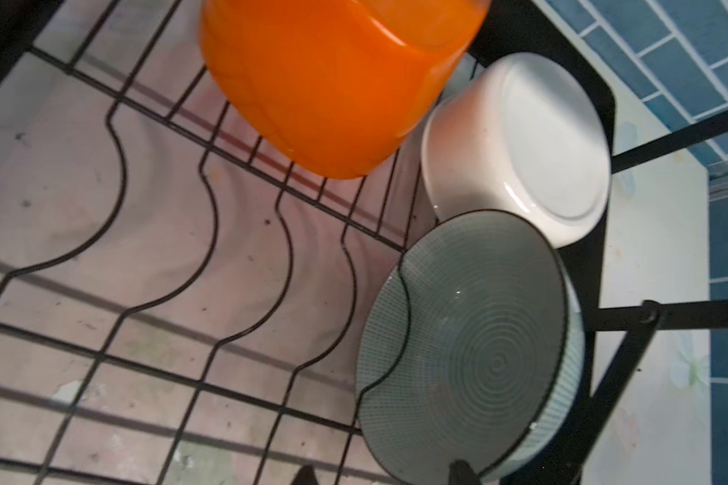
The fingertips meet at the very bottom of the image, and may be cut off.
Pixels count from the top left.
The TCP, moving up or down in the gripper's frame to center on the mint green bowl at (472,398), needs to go 4 centimeters down.
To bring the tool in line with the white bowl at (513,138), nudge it right.
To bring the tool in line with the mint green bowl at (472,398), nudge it right.
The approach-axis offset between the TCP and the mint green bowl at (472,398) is 6 centimeters.
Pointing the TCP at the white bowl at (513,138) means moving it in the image up.
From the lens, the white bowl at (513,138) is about 19 centimeters away.
